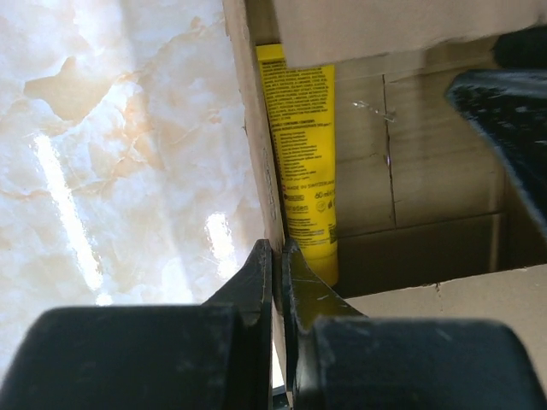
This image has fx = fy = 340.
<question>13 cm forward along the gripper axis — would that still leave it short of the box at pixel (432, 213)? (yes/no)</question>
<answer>no</answer>
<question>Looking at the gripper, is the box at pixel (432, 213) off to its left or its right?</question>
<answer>right</answer>
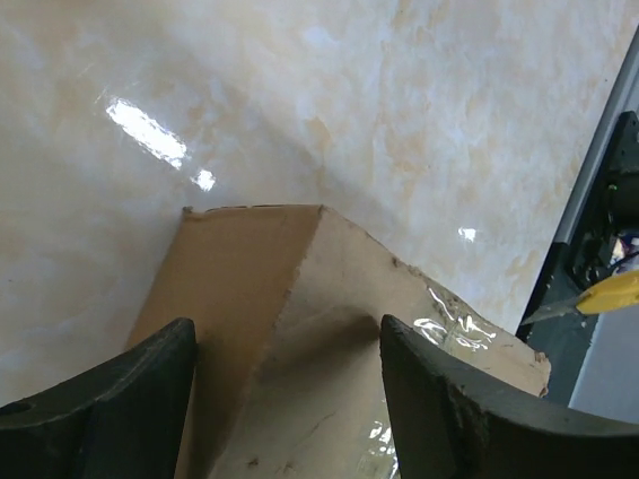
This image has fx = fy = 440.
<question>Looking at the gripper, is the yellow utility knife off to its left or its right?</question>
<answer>right</answer>
